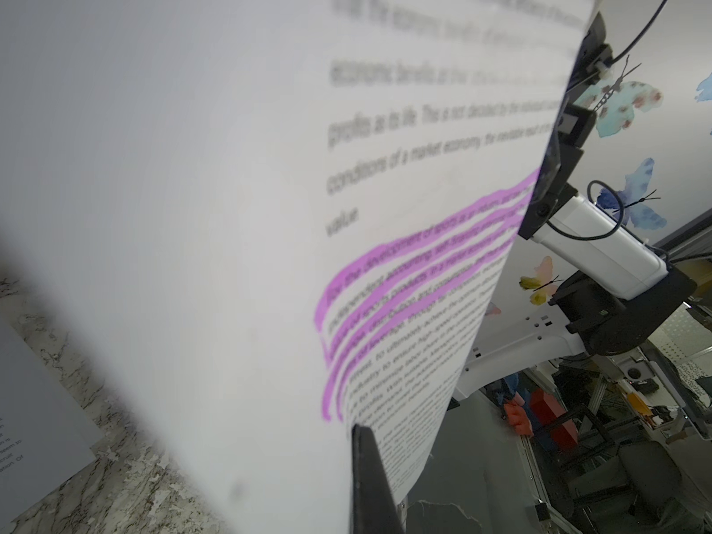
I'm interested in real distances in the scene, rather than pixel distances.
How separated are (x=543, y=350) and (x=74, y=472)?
1.782 ft

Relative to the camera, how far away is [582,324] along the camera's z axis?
1.292ft

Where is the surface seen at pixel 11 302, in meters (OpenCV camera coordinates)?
(-0.365, 0.035, 0.297)

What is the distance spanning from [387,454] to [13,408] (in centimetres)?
35.7

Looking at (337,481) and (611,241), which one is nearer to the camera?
(337,481)

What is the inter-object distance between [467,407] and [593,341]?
1.668 ft

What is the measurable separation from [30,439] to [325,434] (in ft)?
1.138

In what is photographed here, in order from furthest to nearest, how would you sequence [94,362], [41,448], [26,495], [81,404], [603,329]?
[603,329] > [94,362] > [81,404] > [41,448] > [26,495]

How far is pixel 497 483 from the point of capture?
691 mm

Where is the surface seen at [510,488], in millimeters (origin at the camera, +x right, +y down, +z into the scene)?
(360, 488, 712)

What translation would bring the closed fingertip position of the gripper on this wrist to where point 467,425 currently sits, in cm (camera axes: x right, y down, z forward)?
(28.1, 31.8, 66.1)

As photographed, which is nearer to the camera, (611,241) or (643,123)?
(611,241)

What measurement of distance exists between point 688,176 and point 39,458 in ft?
3.273

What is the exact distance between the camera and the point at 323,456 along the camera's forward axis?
3.10 inches

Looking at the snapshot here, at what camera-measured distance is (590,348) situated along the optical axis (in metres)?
0.389

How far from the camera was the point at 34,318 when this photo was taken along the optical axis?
11.90 inches

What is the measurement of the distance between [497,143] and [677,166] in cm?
76.8

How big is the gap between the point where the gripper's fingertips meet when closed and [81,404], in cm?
34.5

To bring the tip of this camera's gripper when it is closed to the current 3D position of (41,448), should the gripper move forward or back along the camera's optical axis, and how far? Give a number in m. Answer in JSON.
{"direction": "forward", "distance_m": 0.157}

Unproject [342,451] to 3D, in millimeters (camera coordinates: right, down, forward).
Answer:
(-4, 47, 81)

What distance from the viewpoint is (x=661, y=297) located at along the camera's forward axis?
0.338 meters

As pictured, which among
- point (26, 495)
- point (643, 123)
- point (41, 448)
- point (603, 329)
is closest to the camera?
point (26, 495)

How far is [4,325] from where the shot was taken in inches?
11.15

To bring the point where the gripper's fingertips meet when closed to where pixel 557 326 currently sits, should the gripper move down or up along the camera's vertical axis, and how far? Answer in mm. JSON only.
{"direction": "down", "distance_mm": 23}

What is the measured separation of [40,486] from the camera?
0.238 m

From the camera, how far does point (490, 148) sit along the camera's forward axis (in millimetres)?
66

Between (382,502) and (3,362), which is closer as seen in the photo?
(382,502)
